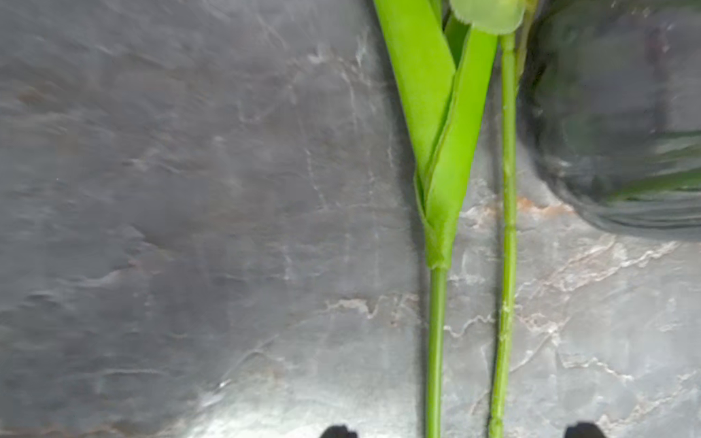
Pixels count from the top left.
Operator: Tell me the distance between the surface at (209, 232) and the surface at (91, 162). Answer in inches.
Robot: Approximately 1.1 in.
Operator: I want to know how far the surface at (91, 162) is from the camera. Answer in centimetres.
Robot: Approximately 12.0 cm.
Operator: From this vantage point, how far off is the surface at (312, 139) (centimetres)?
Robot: Approximately 13.5 cm.
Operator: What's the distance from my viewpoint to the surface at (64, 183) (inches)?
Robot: Approximately 4.7 in.
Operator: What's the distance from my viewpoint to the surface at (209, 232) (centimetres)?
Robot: Approximately 12.9 cm.
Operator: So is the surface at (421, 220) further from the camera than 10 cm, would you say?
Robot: Yes.
